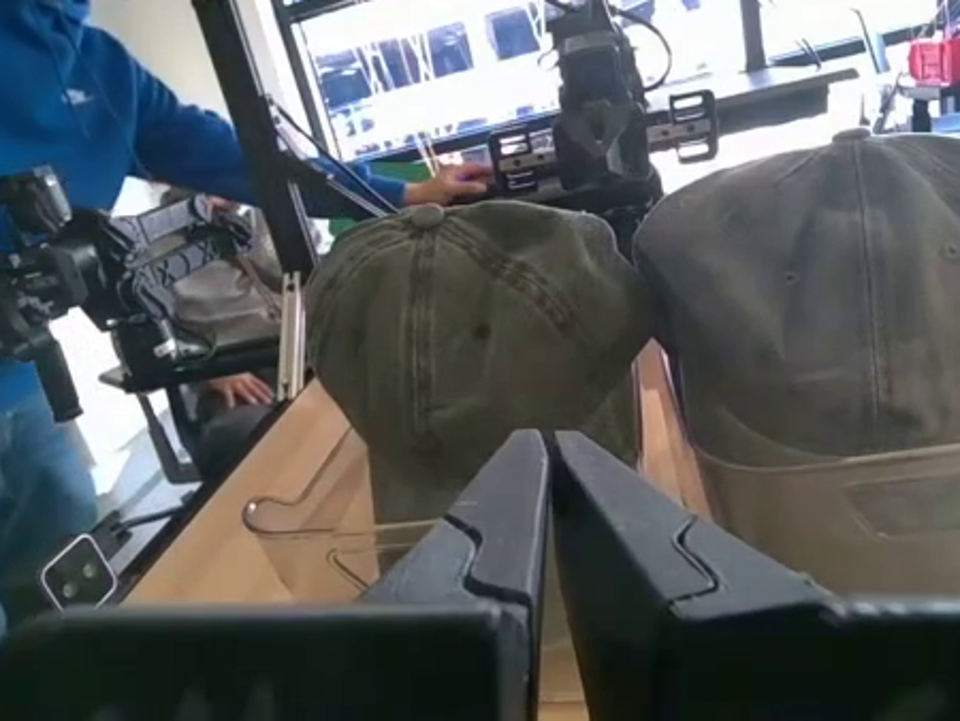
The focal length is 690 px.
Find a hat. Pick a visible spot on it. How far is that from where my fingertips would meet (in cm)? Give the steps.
Where the fingertips would meet: at (556, 452), depth ≈ 10.9 cm
Hat: at (481, 308), depth ≈ 32.2 cm
Ahead = object depth − fingertip depth = 32.2 − 10.9 = 21.3 cm
Right of the fingertips ≈ -1.5 cm
Down from the fingertips ≈ -3.1 cm
Straight-line distance = √(ahead² + right² + down²) = √(21.3² + (-1.5)² + (-3.1)²) = 21.6 cm
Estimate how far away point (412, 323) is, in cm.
32.4
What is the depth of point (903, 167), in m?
0.275
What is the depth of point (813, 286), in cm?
27.5
